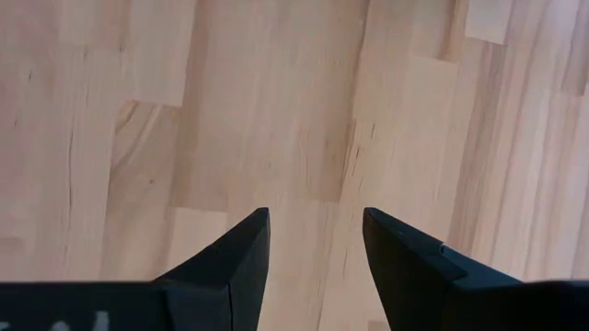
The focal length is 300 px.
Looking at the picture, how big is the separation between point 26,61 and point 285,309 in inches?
11.01

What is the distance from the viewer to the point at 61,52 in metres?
0.219

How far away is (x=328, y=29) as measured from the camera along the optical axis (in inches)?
9.79

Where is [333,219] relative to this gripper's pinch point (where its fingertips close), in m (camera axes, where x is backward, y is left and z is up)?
(-0.152, -0.024, -0.027)

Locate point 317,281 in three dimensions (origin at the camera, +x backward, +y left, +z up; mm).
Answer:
(-264, -21, -101)

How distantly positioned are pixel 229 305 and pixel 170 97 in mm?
212

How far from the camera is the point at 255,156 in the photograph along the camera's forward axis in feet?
0.809

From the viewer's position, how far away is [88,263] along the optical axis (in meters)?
0.232

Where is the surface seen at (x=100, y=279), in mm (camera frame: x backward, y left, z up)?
(-234, 153, -89)

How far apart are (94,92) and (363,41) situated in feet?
0.718

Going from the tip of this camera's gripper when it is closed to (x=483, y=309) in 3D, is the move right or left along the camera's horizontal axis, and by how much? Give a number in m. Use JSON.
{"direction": "right", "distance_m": 0.022}

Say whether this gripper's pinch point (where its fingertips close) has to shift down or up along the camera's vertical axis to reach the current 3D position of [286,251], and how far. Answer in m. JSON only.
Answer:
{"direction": "down", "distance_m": 0.054}

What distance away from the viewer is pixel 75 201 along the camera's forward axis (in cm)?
22.7

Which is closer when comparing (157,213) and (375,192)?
(157,213)

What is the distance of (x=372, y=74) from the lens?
257 mm

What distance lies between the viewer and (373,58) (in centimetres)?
25.7

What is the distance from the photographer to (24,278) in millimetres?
225

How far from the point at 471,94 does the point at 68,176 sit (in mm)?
347

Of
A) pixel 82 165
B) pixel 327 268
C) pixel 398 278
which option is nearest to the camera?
pixel 398 278

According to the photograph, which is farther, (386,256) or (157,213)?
(157,213)

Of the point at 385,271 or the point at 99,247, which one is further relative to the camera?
the point at 99,247

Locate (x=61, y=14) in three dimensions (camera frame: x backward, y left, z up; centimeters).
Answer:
(-21.8, 17.1, 11.3)

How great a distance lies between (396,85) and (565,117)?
0.182 m

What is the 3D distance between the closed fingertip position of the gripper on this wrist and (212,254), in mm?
50

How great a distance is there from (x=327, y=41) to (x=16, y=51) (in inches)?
9.15

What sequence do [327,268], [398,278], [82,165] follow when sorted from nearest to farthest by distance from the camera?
[398,278] < [82,165] < [327,268]

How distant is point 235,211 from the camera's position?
9.73 inches
